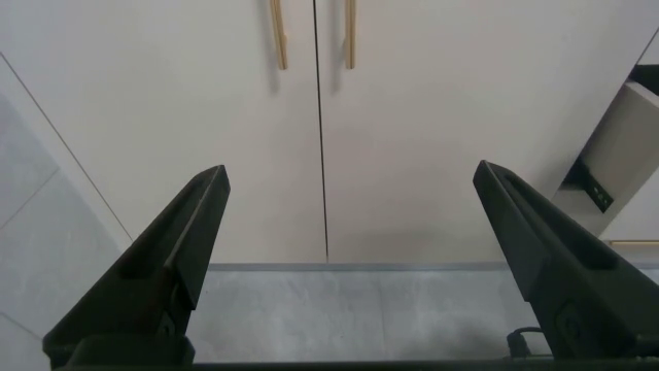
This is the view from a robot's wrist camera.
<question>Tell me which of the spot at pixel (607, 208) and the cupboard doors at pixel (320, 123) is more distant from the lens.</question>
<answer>The spot at pixel (607, 208)</answer>
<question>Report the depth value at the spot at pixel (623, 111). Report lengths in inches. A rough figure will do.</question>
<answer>17 in</answer>
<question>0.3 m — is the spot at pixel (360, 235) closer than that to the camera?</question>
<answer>No</answer>
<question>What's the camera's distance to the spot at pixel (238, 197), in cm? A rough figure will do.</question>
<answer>52 cm</answer>
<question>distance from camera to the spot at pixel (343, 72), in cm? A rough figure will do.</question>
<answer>38 cm</answer>
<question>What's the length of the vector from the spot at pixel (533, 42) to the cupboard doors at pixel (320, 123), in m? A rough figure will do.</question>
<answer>0.25 m</answer>
